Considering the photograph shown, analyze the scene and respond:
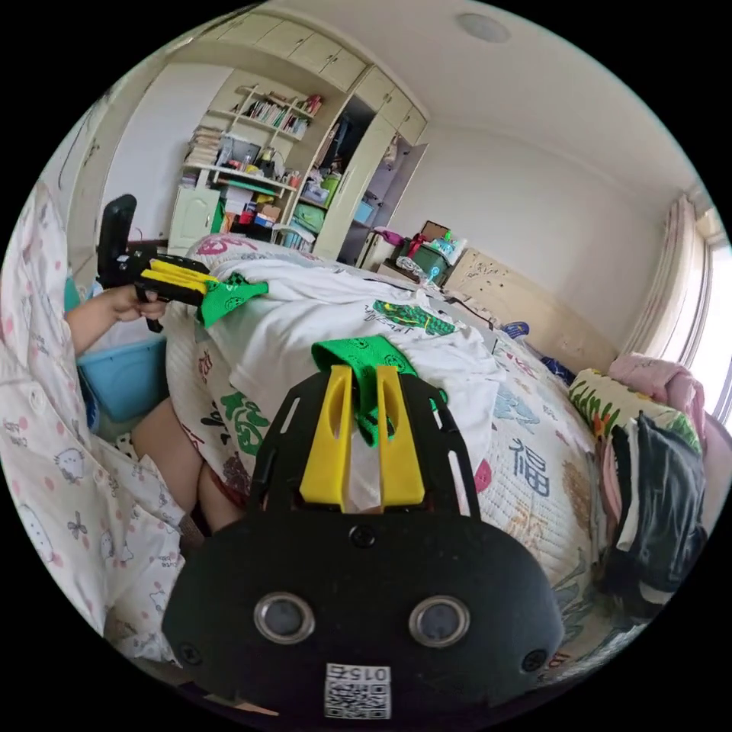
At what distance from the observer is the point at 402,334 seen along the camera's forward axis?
1.482 feet

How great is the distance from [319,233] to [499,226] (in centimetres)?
270.6

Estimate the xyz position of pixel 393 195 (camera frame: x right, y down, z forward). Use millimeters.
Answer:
(487, -3095, 3059)

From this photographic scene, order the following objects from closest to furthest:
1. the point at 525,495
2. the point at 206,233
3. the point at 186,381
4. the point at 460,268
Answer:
the point at 525,495 → the point at 186,381 → the point at 206,233 → the point at 460,268

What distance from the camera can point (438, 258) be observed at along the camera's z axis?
2554mm

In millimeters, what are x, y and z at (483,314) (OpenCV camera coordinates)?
(1417, -674, 2308)

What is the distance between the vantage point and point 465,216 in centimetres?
254.0

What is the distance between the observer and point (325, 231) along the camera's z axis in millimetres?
2991

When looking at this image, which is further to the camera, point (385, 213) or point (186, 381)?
point (385, 213)

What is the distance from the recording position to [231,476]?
40.7 centimetres

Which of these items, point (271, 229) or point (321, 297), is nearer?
point (321, 297)

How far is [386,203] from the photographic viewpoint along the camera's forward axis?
3.174 meters

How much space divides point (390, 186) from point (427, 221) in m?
1.090

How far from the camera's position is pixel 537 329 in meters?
2.250

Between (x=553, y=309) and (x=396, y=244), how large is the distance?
2418 mm

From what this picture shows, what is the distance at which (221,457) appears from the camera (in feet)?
1.333

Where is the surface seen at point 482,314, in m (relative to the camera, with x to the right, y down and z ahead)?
(1.389, -0.669, 2.297)

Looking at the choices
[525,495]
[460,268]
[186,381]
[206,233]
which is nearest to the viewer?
[525,495]

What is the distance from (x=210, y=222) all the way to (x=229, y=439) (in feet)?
9.343

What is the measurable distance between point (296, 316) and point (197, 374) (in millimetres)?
319

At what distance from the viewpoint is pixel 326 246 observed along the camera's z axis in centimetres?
321.6

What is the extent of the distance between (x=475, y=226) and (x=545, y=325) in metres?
1.709

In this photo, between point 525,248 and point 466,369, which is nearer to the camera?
point 466,369
